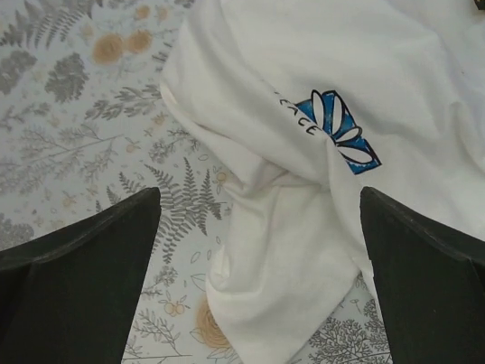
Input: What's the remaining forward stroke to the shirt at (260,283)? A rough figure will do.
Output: 1 in
